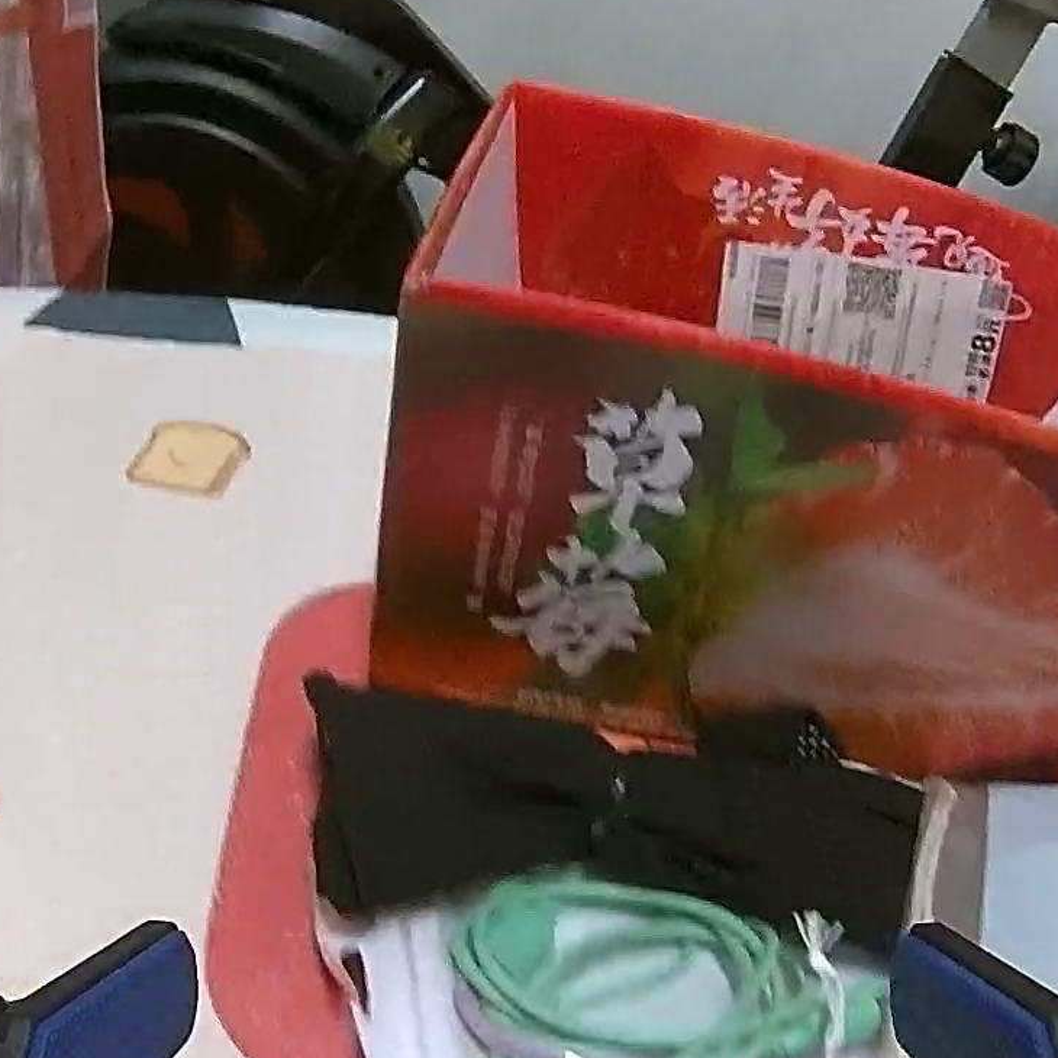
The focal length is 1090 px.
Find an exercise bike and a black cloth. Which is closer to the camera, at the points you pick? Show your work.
Exercise bike: at (273, 103), depth: about 73.3 cm
Black cloth: at (434, 797), depth: about 25.6 cm
Compare the depths: 25.6 < 73.3
Closer: black cloth
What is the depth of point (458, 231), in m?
0.279
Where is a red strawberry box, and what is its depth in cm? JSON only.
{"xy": [644, 522], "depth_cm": 27.1}
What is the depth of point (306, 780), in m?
0.291
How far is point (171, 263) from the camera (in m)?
0.827
